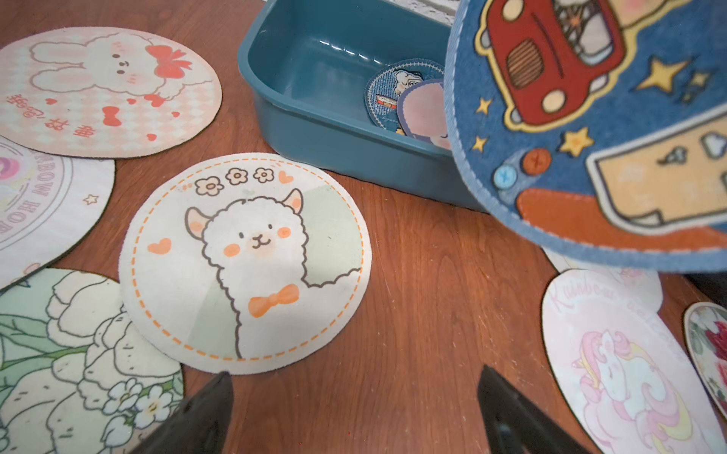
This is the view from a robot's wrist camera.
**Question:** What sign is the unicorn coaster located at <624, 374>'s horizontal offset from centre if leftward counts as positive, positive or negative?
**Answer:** Negative

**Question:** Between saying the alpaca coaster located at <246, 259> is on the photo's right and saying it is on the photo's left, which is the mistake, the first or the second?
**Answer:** The first

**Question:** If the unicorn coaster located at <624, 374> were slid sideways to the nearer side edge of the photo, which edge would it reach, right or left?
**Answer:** Right

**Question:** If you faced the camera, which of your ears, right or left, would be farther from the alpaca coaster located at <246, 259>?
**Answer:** Left

